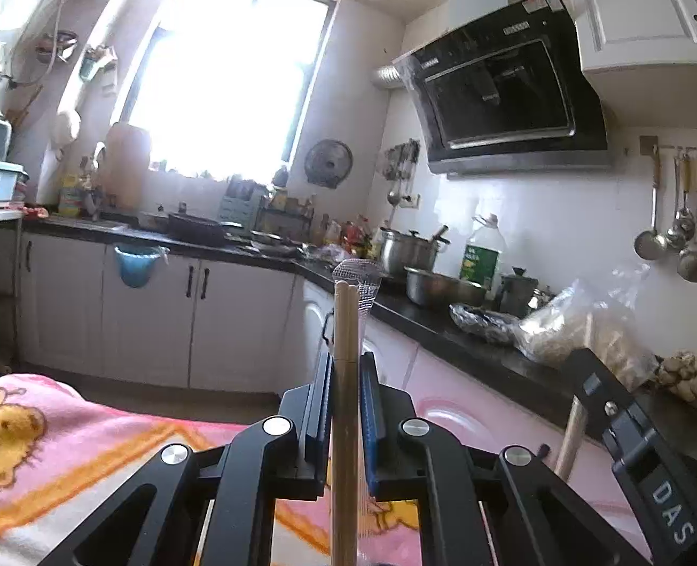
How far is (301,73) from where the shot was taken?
1.825m

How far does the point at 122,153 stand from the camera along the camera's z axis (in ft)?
4.457

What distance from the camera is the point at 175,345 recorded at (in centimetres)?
123.1

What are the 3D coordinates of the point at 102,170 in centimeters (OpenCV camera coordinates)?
(-125.6, -58.3, 127.2)

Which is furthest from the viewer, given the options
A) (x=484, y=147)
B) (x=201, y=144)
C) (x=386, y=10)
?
(x=386, y=10)

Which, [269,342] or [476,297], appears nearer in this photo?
[476,297]

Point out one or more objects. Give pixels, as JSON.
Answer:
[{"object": "pink cartoon blanket", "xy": [24, 468]}]

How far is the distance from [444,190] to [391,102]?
96.3 centimetres

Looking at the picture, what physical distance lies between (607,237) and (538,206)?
0.305m

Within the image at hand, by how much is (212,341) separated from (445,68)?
149.3 centimetres

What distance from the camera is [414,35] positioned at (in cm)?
183.3

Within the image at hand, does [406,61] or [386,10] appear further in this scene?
[386,10]

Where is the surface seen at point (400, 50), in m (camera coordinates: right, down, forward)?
(0.390, -1.729, 1.997)

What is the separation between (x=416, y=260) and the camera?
4.050 ft

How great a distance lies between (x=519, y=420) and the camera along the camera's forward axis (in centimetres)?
44.7

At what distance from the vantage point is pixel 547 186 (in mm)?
991

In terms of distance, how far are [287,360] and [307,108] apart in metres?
1.481

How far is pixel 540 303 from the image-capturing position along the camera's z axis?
0.810m
